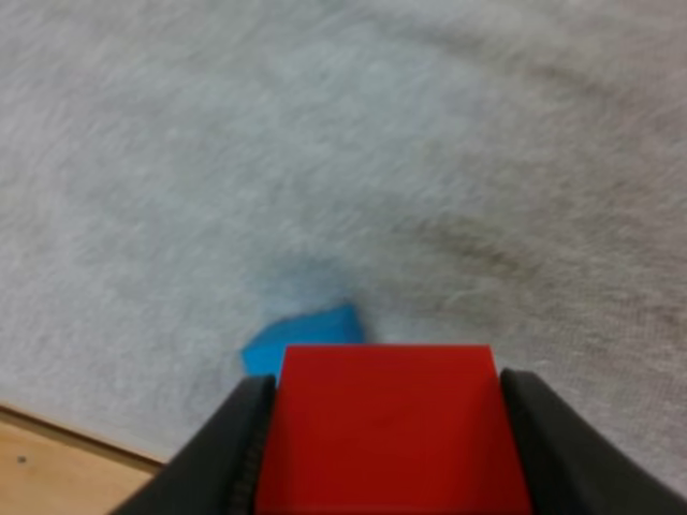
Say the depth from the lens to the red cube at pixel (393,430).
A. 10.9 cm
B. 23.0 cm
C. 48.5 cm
A.
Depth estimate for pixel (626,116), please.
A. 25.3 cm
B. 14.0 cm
A.
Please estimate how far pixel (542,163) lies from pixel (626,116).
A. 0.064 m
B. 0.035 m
B.
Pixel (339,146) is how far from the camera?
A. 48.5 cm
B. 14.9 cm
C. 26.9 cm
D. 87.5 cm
C.
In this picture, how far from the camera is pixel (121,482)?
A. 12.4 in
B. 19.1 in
A.
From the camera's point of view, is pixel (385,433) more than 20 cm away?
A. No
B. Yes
A.
